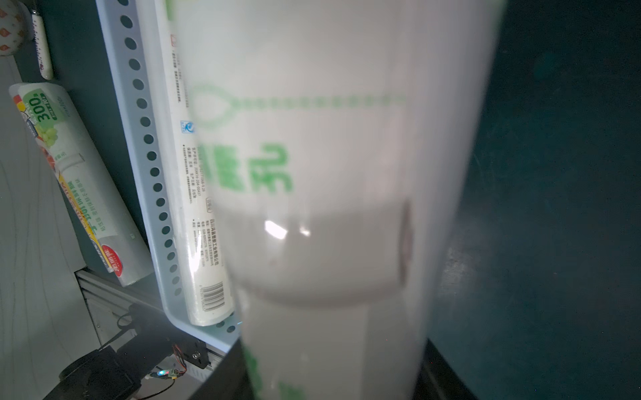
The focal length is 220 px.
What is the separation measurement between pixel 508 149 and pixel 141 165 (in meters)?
0.31

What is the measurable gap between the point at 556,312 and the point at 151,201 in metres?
0.37

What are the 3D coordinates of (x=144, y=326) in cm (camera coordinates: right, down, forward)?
(-32.3, 21.8, 40.4)

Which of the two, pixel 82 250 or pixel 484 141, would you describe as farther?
pixel 82 250

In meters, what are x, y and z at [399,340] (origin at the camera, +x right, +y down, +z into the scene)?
(0.016, 0.029, 0.049)

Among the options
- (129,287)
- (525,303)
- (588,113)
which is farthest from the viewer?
(129,287)

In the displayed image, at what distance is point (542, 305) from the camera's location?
0.601 ft

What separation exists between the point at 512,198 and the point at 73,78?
585mm

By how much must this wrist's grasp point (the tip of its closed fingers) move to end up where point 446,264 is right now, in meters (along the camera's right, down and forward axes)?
(0.106, 0.006, 0.110)

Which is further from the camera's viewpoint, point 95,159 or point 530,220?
point 95,159

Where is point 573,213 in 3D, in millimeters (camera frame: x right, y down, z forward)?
(180, 12, 162)

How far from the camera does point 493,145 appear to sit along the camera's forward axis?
17.0 centimetres

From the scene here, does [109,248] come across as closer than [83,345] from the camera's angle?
Yes

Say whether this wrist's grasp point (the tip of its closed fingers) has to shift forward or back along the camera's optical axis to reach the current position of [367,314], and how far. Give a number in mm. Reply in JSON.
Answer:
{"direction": "back", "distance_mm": 46}

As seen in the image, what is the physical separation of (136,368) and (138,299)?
126 millimetres

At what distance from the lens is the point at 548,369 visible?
19.3cm

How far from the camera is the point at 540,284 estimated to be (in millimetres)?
180

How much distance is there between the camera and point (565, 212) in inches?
6.43

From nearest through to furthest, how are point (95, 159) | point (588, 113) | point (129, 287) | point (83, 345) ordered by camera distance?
point (588, 113), point (95, 159), point (129, 287), point (83, 345)

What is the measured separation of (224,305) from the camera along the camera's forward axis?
0.23 metres

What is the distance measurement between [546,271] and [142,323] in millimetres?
582

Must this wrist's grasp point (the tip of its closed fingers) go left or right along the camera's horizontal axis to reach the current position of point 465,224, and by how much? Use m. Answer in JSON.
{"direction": "right", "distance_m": 0.114}

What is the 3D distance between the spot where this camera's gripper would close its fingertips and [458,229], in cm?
15.0

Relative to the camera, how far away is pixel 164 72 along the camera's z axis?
160 mm

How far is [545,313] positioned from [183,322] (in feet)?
1.13

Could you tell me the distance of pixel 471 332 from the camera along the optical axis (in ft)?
0.69

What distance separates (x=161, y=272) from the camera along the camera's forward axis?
0.788 feet
